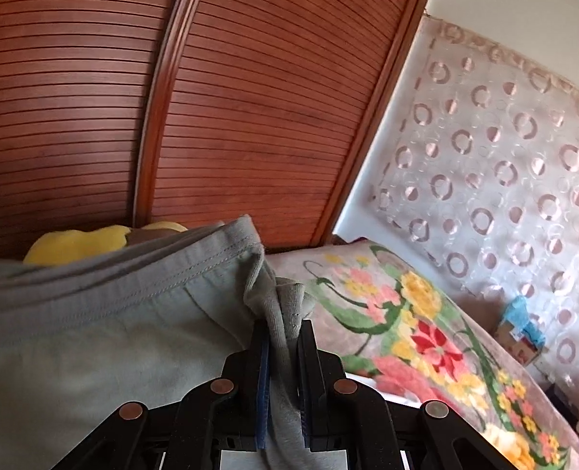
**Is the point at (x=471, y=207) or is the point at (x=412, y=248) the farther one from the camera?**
the point at (x=412, y=248)

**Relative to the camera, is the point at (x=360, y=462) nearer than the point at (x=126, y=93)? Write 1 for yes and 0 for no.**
1

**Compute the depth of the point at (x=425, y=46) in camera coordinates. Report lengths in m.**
around 1.44 metres

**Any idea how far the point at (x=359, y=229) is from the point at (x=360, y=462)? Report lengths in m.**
around 1.90 metres

